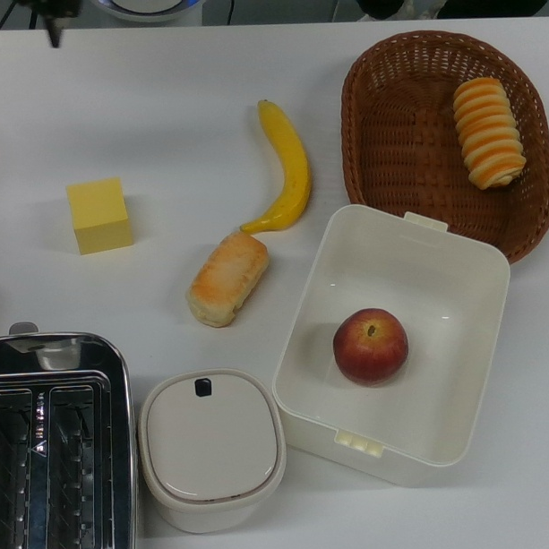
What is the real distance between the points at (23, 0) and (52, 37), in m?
0.051
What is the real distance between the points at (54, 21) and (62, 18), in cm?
1.0
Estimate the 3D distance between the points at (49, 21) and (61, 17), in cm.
1.6
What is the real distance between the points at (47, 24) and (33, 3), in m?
0.030
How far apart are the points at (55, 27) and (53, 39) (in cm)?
1.2
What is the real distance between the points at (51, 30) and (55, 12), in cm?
2.3
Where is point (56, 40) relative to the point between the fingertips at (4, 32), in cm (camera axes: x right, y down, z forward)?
4.8, 1.1, -1.1
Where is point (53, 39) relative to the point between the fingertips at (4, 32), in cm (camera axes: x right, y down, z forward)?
4.6, 1.2, -1.7
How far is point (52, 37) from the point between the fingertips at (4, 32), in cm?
5.1
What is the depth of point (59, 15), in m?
0.660
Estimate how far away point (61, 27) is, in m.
0.676
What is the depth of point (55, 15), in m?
0.653
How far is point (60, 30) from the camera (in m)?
0.680
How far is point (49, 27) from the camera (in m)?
0.670
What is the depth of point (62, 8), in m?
0.644
